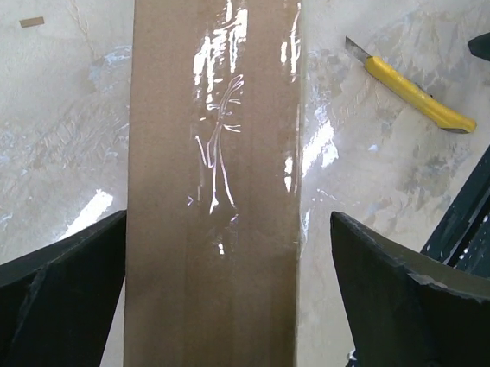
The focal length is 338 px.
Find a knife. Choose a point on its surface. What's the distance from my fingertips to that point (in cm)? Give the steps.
Where the fingertips would meet: at (230, 217), depth ≈ 14.8 cm
Knife: at (412, 95), depth ≈ 33.4 cm
Ahead = object depth − fingertip depth = 33.4 − 14.8 = 18.6 cm
Right of the fingertips ≈ 17.1 cm
Down from the fingertips ≈ -9.1 cm
Distance = √(ahead² + right² + down²) = √(18.6² + 17.1² + (-9.1)²) = 26.9 cm
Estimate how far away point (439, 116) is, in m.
0.340
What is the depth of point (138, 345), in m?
0.111
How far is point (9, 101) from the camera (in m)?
0.269
